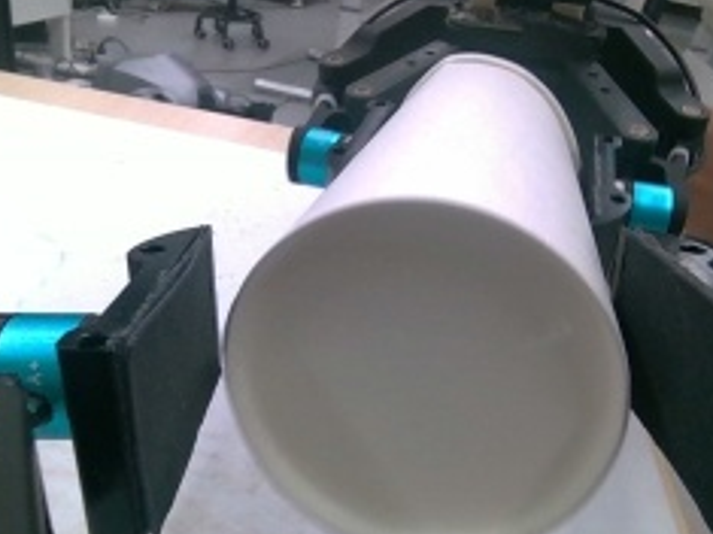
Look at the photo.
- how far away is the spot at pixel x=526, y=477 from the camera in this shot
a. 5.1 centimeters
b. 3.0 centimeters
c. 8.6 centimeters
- c
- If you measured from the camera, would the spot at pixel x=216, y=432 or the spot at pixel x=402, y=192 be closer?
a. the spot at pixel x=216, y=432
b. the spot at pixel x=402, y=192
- b
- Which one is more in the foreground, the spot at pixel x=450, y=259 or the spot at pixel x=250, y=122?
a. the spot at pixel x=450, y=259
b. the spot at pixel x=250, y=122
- a
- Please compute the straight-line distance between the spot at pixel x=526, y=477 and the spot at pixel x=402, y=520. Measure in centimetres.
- 1.8 centimeters
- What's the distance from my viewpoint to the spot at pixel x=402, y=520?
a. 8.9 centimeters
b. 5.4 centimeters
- a
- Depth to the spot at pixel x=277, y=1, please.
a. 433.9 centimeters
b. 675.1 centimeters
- a
